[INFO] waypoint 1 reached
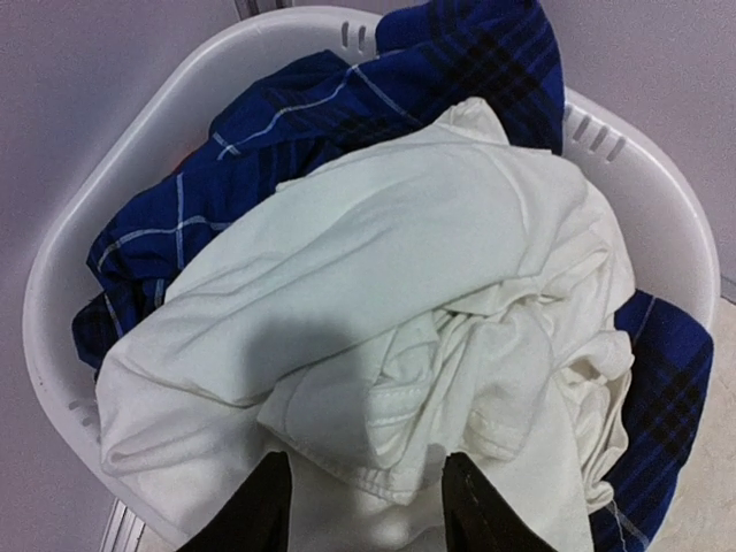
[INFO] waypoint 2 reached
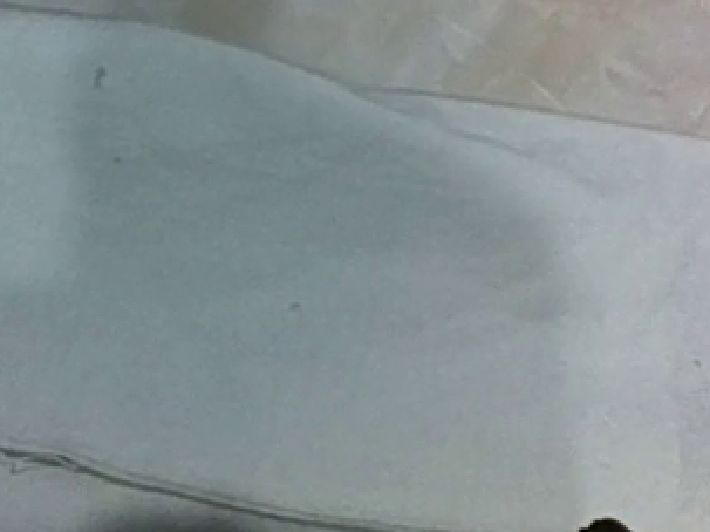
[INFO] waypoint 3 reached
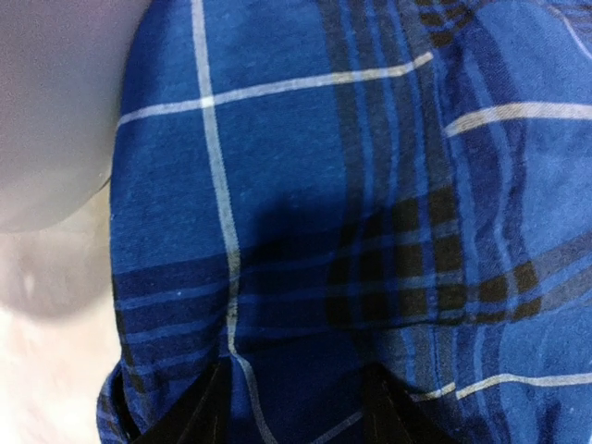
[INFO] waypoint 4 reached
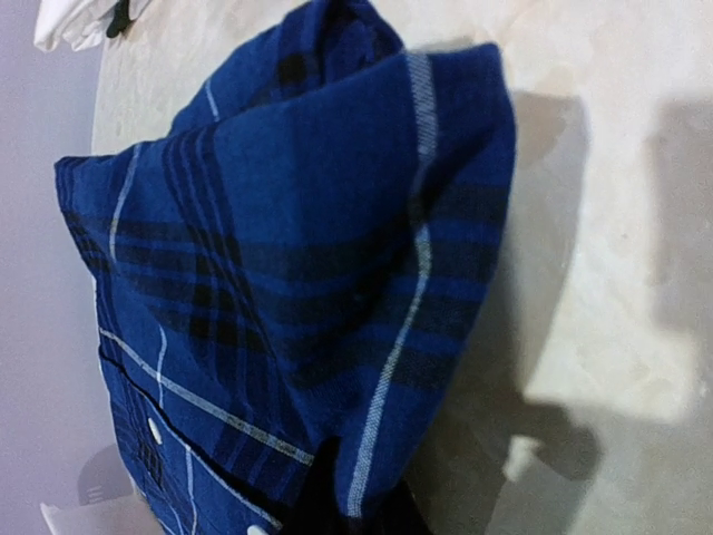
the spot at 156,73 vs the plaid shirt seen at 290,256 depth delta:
17.4 cm.
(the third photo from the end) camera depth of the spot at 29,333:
16.2 cm.
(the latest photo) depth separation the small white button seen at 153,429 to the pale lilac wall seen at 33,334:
23.7 cm.
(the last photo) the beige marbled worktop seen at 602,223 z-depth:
7.8 cm.
